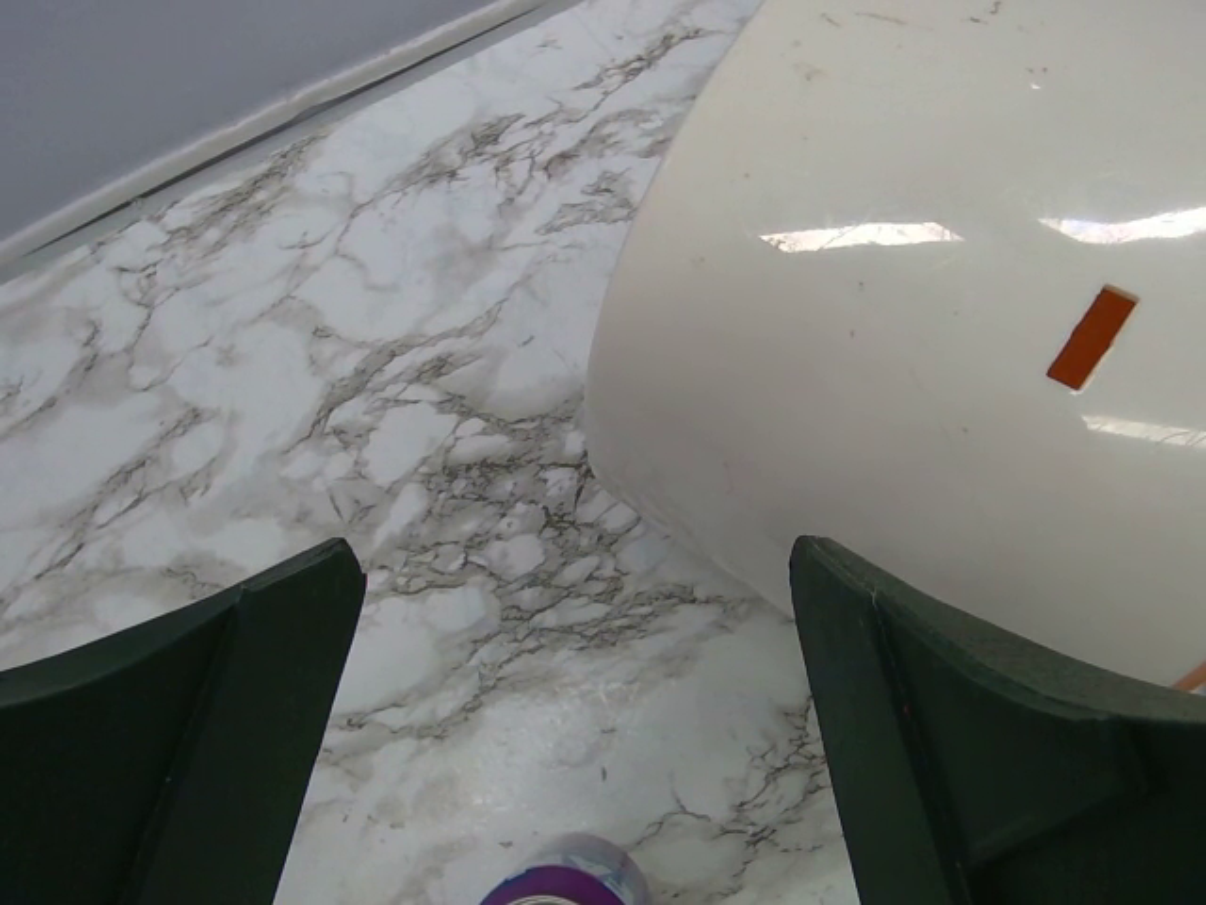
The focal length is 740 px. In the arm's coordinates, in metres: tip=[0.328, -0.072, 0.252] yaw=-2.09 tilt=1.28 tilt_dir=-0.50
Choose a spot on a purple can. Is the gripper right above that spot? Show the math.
Purple can: at (579, 868)
Where the gripper would land: (631, 688)
Error right in the image ≈ -0.016 m
Error up in the image ≈ -0.071 m
Image right, in the arm's axes = (cos(yaw), sin(yaw)) = (cos(-2.09), sin(-2.09)) = (-0.496, -0.868)
Image up, in the arm's axes = (-sin(yaw), cos(yaw)) = (0.868, -0.496)
Move = error right * image right + error up * image up = -0.016 * (-0.496, -0.868) + (-0.071) * (0.868, -0.496) = (-0.054, 0.049) m
Goal = tip + move = (0.328, -0.072) + (-0.054, 0.049) = (0.274, -0.023) m
Distance to move = sqrt((-0.054)^2 + 0.049^2) = 0.073 m
Lined up (within 0.02 m)? 0.073 >= 0.02, so no
